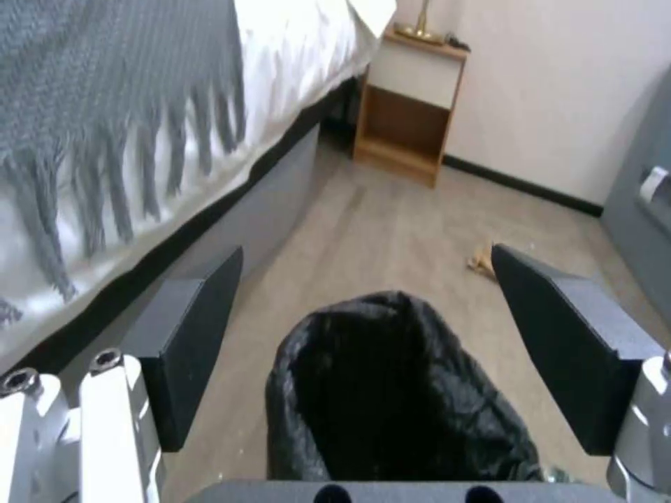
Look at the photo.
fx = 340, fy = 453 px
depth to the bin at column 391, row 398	456mm
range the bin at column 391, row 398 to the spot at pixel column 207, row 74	411mm
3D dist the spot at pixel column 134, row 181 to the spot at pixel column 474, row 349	799mm
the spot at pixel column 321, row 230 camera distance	1146mm
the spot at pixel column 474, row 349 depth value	875mm
